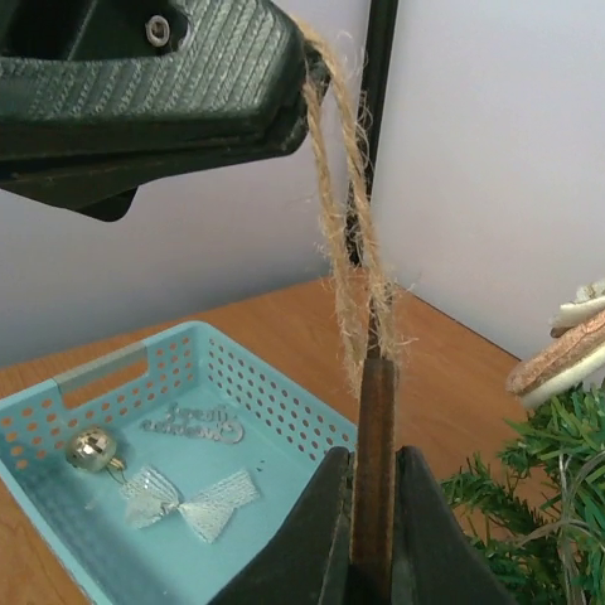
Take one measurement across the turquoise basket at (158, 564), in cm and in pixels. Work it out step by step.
True span ≈ 21.2 cm
Edge pixels: (45, 541), (278, 371)
Span in the image = √((278 - 45)² + (541 - 371)²) = 288 px
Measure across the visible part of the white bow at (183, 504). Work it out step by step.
True span ≈ 8.9 cm
Edge pixels: (128, 502), (239, 507)
Span in the image = √((239 - 128)² + (507 - 502)²) = 111 px
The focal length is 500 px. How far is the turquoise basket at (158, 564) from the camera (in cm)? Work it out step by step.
Depth = focal length × true span / span in the image = 500 × 21.2 / 288 = 36.8 cm
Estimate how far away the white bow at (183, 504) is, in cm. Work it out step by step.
Depth = focal length × true span / span in the image = 500 × 8.9 / 111 = 40.1 cm
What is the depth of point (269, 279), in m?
0.81
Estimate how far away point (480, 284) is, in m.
0.73
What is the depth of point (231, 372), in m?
0.50
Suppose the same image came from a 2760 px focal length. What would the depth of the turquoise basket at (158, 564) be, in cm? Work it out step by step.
Depth = focal length × true span / span in the image = 2760 × 21.2 / 288 = 203.2 cm
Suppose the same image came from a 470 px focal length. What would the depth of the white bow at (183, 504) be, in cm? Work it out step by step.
Depth = focal length × true span / span in the image = 470 × 8.9 / 111 = 37.7 cm
